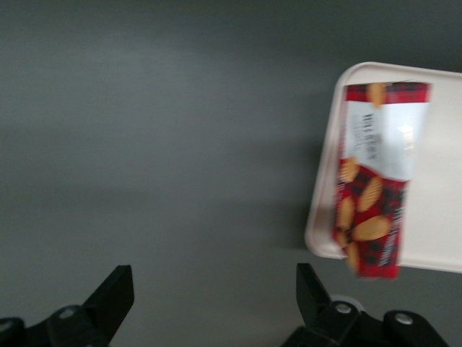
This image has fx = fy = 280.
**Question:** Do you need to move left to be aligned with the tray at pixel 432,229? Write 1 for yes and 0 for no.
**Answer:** 0

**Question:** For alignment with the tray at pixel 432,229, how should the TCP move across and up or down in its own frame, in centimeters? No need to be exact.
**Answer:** Right 29 centimeters, down 6 centimeters.

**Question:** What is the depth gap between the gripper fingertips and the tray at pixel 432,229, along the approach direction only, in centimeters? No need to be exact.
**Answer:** 22 centimeters.

